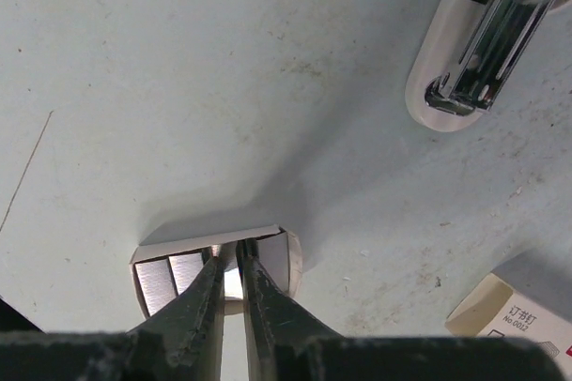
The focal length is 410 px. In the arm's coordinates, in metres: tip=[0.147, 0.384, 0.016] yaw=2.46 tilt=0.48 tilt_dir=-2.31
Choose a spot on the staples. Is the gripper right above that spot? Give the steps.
Staples: pixel (164, 277)
Spot straight below the gripper: (230, 250)
Error right in the image ≈ -0.025 m
Error up in the image ≈ -0.005 m
Image right, in the arm's axes = (cos(yaw), sin(yaw)) = (cos(2.46), sin(2.46)) = (-0.777, 0.630)
Image up, in the arm's axes = (-sin(yaw), cos(yaw)) = (-0.630, -0.777)
Move = error right * image right + error up * image up = -0.025 * (-0.777, 0.630) + (-0.005) * (-0.630, -0.777) = (0.023, -0.012) m
Goal = tip + move = (0.147, 0.384) + (0.023, -0.012) = (0.170, 0.372) m
Length of the move = sqrt(0.023^2 + (-0.012)^2) = 0.026 m
Lined up (within 0.02 m)? 0.026 >= 0.02, so no
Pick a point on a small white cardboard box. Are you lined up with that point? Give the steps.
Small white cardboard box: pixel (526, 324)
Spot straight below the gripper: (230, 250)
Error right in the image ≈ 0.119 m
Error up in the image ≈ -0.029 m
Image right, in the arm's axes = (cos(yaw), sin(yaw)) = (cos(2.46), sin(2.46)) = (-0.777, 0.630)
Image up, in the arm's axes = (-sin(yaw), cos(yaw)) = (-0.630, -0.777)
Move = error right * image right + error up * image up = 0.119 * (-0.777, 0.630) + (-0.029) * (-0.630, -0.777) = (-0.074, 0.098) m
Goal = tip + move = (0.147, 0.384) + (-0.074, 0.098) = (0.073, 0.482) m
Length of the move = sqrt((-0.074)^2 + 0.098^2) = 0.123 m
Lined up (within 0.02 m)? 0.123 >= 0.02, so no
